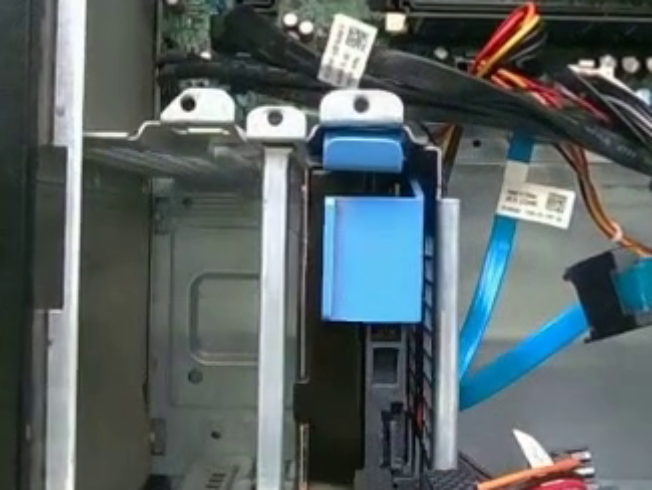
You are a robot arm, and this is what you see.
The spot at (x=440, y=290) — depth? Tell me briefly.
Approximately 17.6 centimeters.

Is the spot at (x=245, y=484) in front of the disk @ (x=348, y=404), as seen from the camera?
no

How far off is the spot at (x=295, y=452) from whoever took this picture? Tell me briefly.
Around 17.3 centimeters.

I want to know how far the spot at (x=332, y=171) is from the camera. Tell me briefly.
The spot at (x=332, y=171) sits about 17.0 centimeters away.

Give the depth of the spot at (x=297, y=354) relative to the camera. Tell me briefly.
The depth is 17.4 centimeters.

How far from the camera would you say the spot at (x=326, y=384) is? Tell me briefly.
17.2 centimeters, roughly.

How far do you reckon the disk @ (x=348, y=404) is from the spot at (x=297, y=354)? Tell me briefly.
roughly 1.5 centimeters

